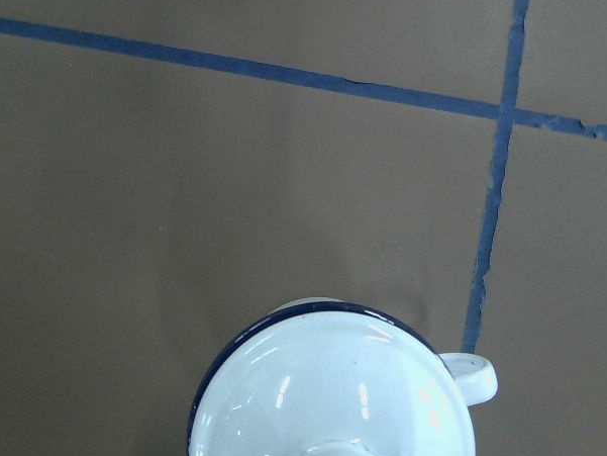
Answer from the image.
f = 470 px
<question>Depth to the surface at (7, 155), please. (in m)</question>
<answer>0.290 m</answer>
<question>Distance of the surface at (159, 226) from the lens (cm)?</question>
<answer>28.7 cm</answer>
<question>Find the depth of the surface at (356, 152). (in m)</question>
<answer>0.290 m</answer>
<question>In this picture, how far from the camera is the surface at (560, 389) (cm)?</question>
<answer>28.4 cm</answer>
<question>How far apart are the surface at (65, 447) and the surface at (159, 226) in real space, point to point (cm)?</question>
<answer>14.4 cm</answer>
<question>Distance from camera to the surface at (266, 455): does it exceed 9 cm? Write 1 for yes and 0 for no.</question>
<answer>1</answer>
